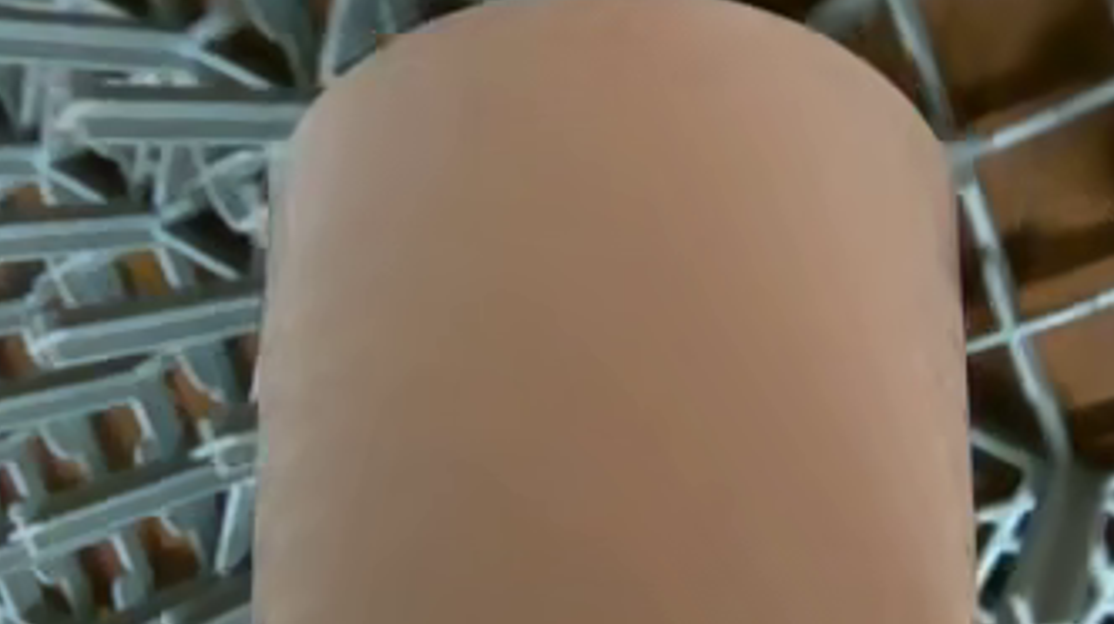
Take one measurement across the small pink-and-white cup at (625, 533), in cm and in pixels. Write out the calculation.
Physical size ≈ 5.8 cm
Edge pixels: (260, 533), (971, 533)
Apparent size = 971 - 260 = 711 px
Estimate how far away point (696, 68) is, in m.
0.082
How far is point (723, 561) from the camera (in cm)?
7.5
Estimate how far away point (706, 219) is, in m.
0.079
